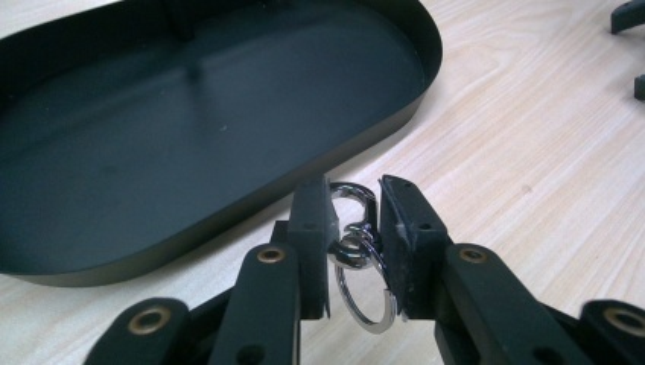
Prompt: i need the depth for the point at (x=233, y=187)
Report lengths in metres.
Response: It's 0.186 m away.

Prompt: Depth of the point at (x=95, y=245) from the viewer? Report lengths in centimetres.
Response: Its depth is about 16.4 cm.

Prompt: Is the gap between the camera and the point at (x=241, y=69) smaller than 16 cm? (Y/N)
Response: N

